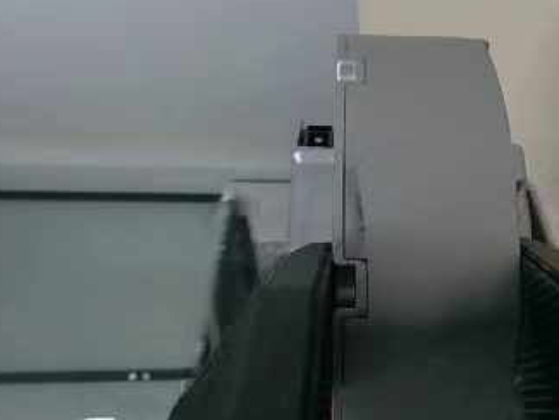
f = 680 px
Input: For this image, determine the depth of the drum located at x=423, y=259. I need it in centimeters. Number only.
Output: 8.5
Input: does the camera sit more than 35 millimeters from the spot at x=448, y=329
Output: Yes
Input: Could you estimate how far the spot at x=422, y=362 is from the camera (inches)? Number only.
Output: 3.4
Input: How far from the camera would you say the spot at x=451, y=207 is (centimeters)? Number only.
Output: 8.8
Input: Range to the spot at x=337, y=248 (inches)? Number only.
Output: 3.5
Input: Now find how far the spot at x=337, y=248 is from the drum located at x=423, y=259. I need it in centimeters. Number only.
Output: 1.1
